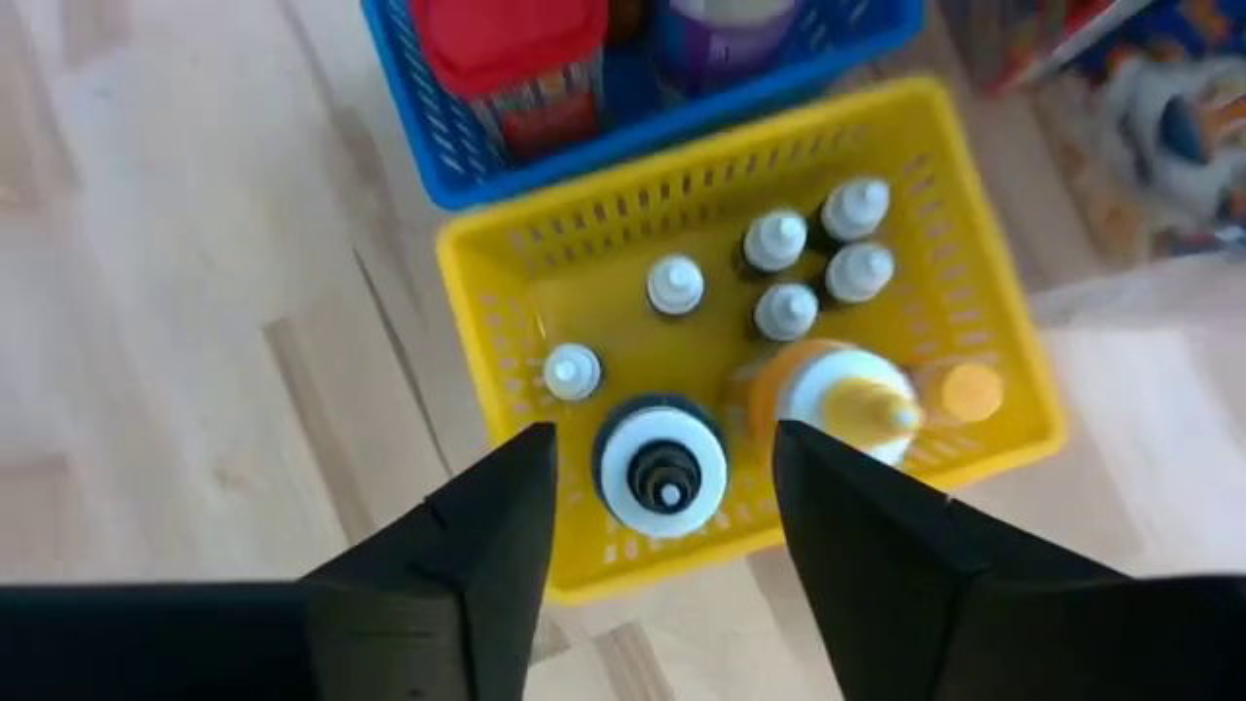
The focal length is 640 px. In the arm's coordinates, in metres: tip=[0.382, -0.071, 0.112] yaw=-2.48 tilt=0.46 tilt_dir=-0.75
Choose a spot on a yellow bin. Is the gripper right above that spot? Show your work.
Yellow bin: pixel (583, 293)
Where the gripper would land: (679, 446)
Error right in the image ≈ -0.034 m
Error up in the image ≈ 0.049 m
Image right, in the arm's axes = (cos(yaw), sin(yaw)) = (cos(-2.48), sin(-2.48)) = (-0.789, -0.614)
Image up, in the arm's axes = (-sin(yaw), cos(yaw)) = (0.614, -0.789)
Move = error right × image right + error up × image up = -0.034 × (-0.789, -0.614) + 0.049 × (0.614, -0.789) = (0.057, -0.018) m
Goal = tip + move = (0.382, -0.071) + (0.057, -0.018) = (0.439, -0.089) m
Distance to move = √(0.057² + (-0.018)²) = 0.060 m
Lined up (within 0.02 m)? 0.060 ≥ 0.02, so no
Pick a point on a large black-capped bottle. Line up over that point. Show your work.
Large black-capped bottle: pixel (664, 474)
Where the gripper would land: (679, 446)
Error right in the image ≈ -0.003 m
Error up in the image ≈ -0.005 m
Image right, in the arm's axes = (cos(yaw), sin(yaw)) = (cos(-2.48), sin(-2.48)) = (-0.789, -0.614)
Image up, in the arm's axes = (-sin(yaw), cos(yaw)) = (0.614, -0.789)
Move = error right × image right + error up × image up = -0.003 × (-0.789, -0.614) + (-0.005) × (0.614, -0.789) = (-0.001, 0.006) m
Goal = tip + move = (0.382, -0.071) + (-0.001, 0.006) = (0.381, -0.065) m
Distance to move = √((-0.001)² + 0.006²) = 0.006 m
Lined up before moving (within 0.02 m)? 0.006 < 0.02, so yes
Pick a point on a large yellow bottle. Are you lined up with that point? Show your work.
Large yellow bottle: pixel (840, 398)
Where the gripper would land: (679, 446)
Error right in the image ≈ 0.033 m
Error up in the image ≈ 0.010 m
Image right, in the arm's axes = (cos(yaw), sin(yaw)) = (cos(-2.48), sin(-2.48)) = (-0.789, -0.614)
Image up, in the arm's axes = (-sin(yaw), cos(yaw)) = (0.614, -0.789)
Move = error right × image right + error up × image up = 0.033 × (-0.789, -0.614) + 0.010 × (0.614, -0.789) = (-0.020, -0.028) m
Goal = tip + move = (0.382, -0.071) + (-0.020, -0.028) = (0.362, -0.099) m
Distance to move = √((-0.020)² + (-0.028)²) = 0.034 m
Lined up (within 0.02 m)? 0.034 ≥ 0.02, so no
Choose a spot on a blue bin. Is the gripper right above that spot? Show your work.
Blue bin: pixel (583, 158)
Where the gripper would land: (679, 446)
Error right in the image ≈ -0.027 m
Error up in the image ≈ 0.078 m
Image right, in the arm's axes = (cos(yaw), sin(yaw)) = (cos(-2.48), sin(-2.48)) = (-0.789, -0.614)
Image up, in the arm's axes = (-sin(yaw), cos(yaw)) = (0.614, -0.789)
Move = error right × image right + error up × image up = -0.027 × (-0.789, -0.614) + 0.078 × (0.614, -0.789) = (0.069, -0.045) m
Goal = tip + move = (0.382, -0.071) + (0.069, -0.045) = (0.451, -0.116) m
Distance to move = √(0.069² + (-0.045)²) = 0.082 m
Lined up (within 0.02 m)? 0.082 ≥ 0.02, so no
